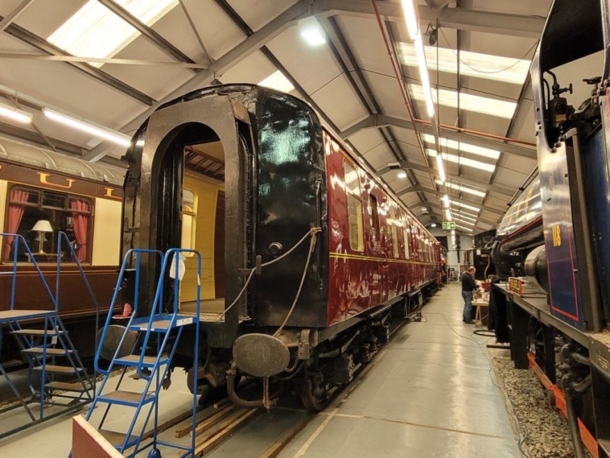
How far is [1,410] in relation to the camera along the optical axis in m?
3.99

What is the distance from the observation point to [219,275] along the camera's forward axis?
233 inches

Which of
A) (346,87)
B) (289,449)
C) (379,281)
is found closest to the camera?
(289,449)

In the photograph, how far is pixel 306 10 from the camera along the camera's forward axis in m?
7.30

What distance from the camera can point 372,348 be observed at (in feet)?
18.5

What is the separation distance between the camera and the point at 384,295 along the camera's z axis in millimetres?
5699

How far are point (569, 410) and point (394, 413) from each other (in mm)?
1927

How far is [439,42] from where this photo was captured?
24.7ft

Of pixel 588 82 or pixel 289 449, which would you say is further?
pixel 289 449

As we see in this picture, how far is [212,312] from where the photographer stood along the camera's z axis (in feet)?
13.6

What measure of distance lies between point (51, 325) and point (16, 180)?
84.1 inches

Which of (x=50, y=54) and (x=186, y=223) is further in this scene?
(x=50, y=54)

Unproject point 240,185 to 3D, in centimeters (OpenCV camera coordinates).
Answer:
(-62, -42, 342)

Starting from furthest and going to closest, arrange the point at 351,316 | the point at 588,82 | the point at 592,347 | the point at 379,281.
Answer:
the point at 379,281 > the point at 351,316 > the point at 588,82 > the point at 592,347

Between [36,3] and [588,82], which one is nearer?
[588,82]

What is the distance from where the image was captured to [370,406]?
168 inches

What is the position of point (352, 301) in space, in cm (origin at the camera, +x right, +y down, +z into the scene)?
(54, 81, 402)

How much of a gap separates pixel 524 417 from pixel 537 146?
9.52 feet

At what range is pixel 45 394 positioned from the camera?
459cm

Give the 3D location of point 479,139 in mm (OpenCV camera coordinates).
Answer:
(5236, -2676, 10742)

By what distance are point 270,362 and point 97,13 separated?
7257 mm

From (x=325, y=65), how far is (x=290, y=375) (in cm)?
821

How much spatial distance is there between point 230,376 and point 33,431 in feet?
7.59
